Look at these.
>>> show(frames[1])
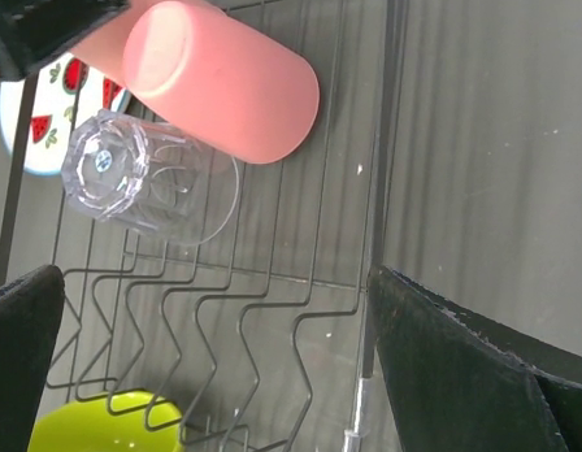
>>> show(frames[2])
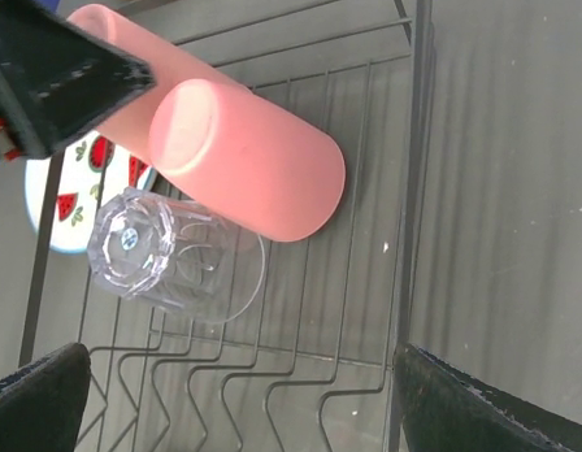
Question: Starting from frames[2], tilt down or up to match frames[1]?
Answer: Down

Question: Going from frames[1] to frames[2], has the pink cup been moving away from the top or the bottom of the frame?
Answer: The top

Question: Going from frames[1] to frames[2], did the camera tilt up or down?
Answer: Up

